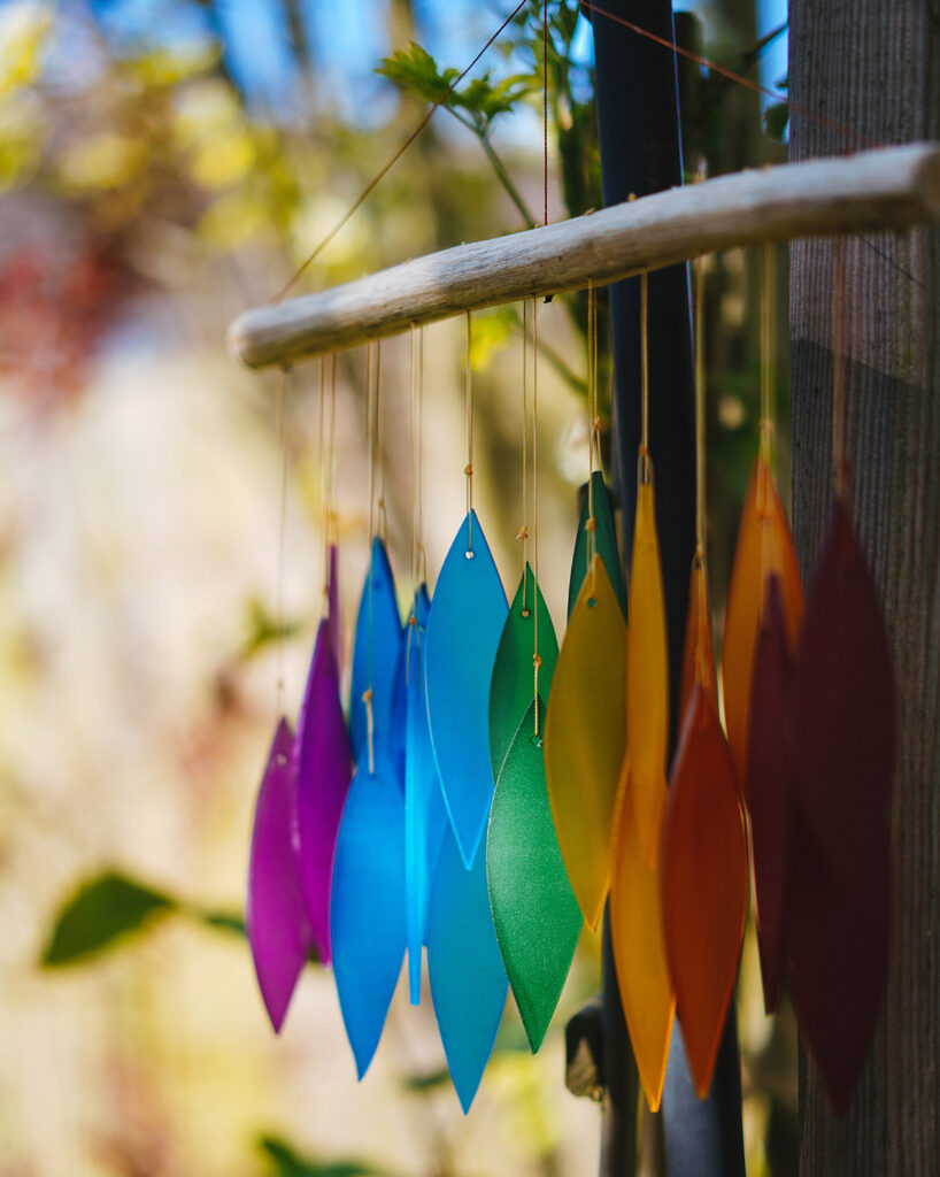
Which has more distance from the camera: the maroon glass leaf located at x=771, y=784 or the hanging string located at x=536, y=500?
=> The hanging string
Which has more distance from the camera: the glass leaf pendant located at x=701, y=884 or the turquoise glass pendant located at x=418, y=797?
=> The turquoise glass pendant
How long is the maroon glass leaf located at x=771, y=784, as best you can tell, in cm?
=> 10.3 cm
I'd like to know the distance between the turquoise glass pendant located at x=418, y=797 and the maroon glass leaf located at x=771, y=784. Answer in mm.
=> 120 mm
